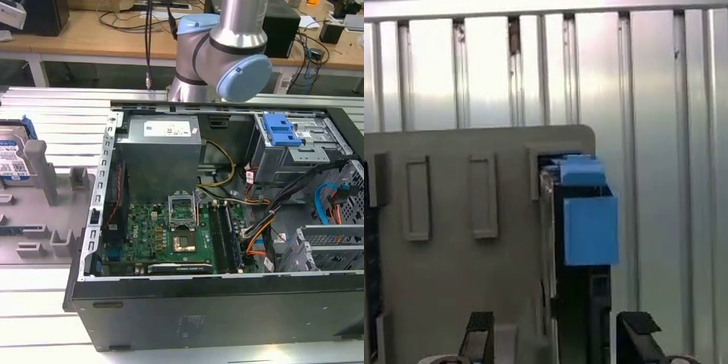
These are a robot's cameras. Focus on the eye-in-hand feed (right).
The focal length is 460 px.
What's the depth of the disk at (x=585, y=243) in this frame in millimetres? ~177 millimeters
From the camera, how far is the point at (x=656, y=193) in millimetres? ~340 millimeters
If I'm looking through this camera, how far away is the point at (x=405, y=297) in millimetres? ~329 millimeters
